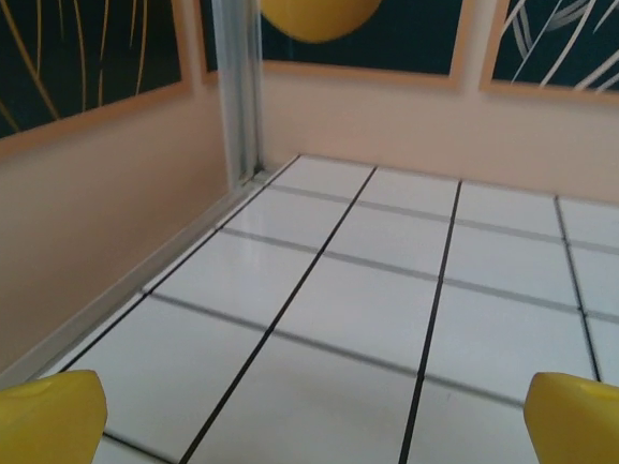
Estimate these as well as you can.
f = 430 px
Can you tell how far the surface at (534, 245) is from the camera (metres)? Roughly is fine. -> 0.37
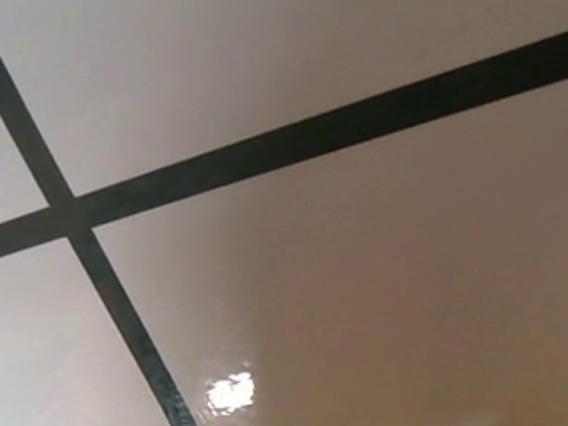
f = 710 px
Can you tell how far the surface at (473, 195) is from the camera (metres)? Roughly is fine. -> 0.07
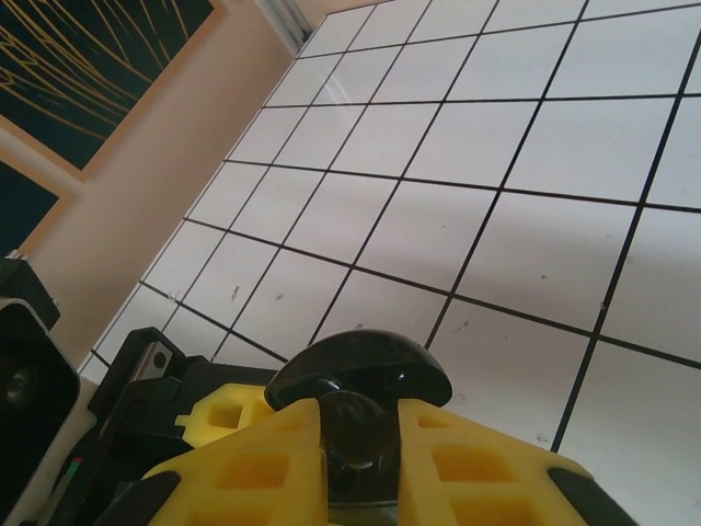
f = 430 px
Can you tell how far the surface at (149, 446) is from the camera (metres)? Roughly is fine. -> 0.13
